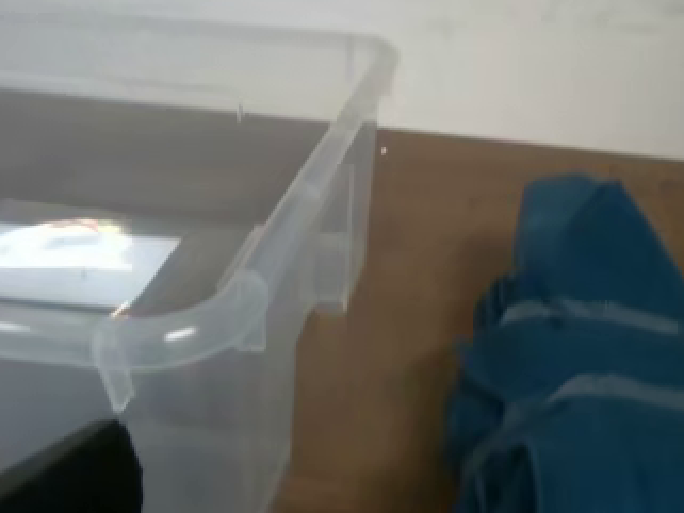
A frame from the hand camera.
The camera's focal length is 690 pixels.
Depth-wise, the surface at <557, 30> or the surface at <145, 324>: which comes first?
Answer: The surface at <145, 324>
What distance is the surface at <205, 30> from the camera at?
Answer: 413 millimeters
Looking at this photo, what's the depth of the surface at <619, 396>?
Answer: 237 millimeters
